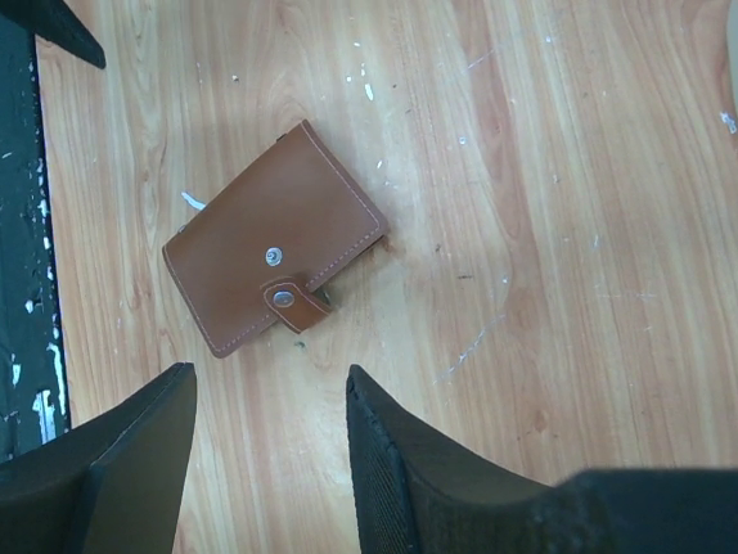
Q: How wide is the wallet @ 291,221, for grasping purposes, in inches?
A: 4.0 inches
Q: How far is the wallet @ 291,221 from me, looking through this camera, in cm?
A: 26.5 centimetres
